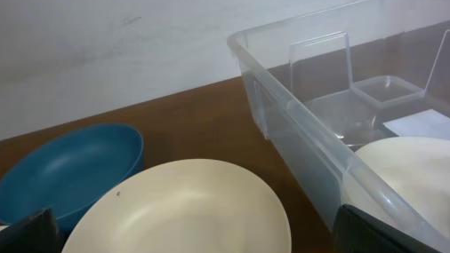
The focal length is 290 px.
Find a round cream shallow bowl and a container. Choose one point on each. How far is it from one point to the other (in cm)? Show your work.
Round cream shallow bowl: pixel (189, 222), depth ~ 31.5 cm
Container: pixel (367, 62), depth ~ 46.2 cm
Offset in the image plane ~ 34.8 cm
Depth offset = 46.2 - 31.5 = 14.7 cm
Straight-line distance = sqrt(offset in the image plane**2 + depth offset**2) = sqrt(34.8**2 + 14.7**2) = 37.8 cm
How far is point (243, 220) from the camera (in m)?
0.291
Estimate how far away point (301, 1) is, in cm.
57.7
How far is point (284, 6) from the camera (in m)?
0.577
